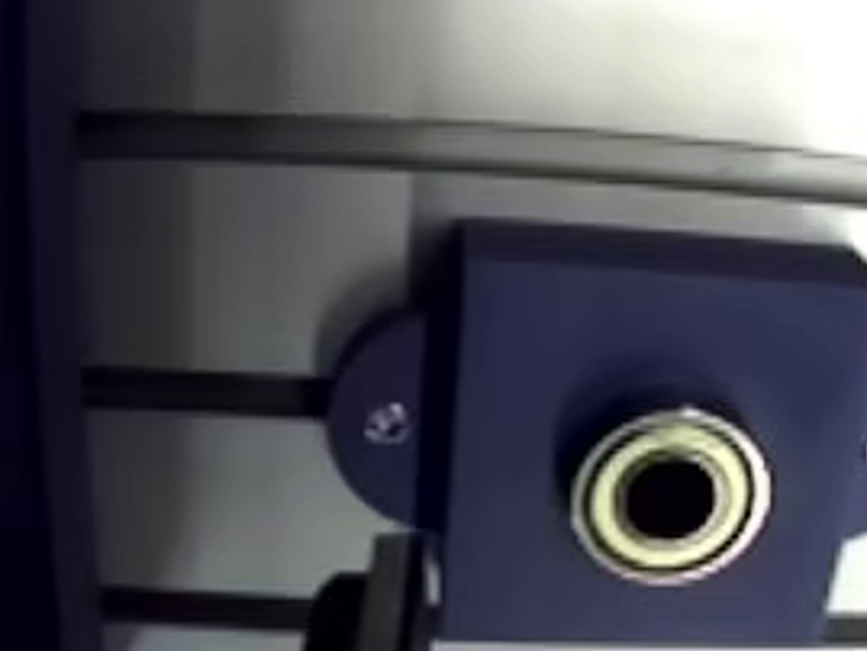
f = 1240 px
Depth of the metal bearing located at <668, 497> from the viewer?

0.213 metres

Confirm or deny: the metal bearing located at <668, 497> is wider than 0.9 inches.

yes

